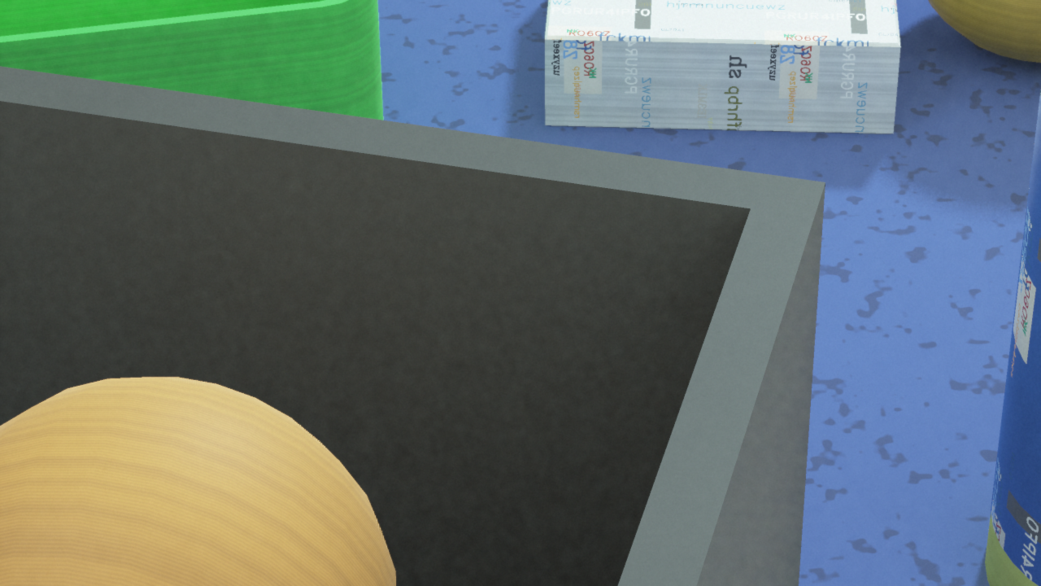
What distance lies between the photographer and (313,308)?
555 millimetres

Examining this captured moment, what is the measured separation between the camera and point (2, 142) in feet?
1.807

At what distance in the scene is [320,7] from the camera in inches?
26.83

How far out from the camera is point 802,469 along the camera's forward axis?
554 millimetres

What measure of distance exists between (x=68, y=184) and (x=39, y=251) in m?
0.020

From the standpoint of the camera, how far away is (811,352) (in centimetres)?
53.8

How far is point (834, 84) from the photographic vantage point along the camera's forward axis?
2.426 feet

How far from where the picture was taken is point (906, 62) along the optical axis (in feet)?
2.552

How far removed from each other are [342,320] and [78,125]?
64 mm

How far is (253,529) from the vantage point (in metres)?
0.446

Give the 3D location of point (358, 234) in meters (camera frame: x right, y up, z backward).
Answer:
(-0.031, 0.011, -0.541)

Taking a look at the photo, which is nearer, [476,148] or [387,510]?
[476,148]

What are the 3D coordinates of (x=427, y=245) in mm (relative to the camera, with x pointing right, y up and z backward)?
(-18, 9, -538)

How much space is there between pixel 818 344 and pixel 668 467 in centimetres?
22.7

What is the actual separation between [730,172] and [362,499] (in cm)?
10.0

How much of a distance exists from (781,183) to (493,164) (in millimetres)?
54

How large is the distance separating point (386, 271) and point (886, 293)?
0.188 metres

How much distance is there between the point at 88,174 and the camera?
1.804ft

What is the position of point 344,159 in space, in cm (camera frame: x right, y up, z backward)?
(-3.3, 2.5, -53.1)

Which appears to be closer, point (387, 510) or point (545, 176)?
point (545, 176)
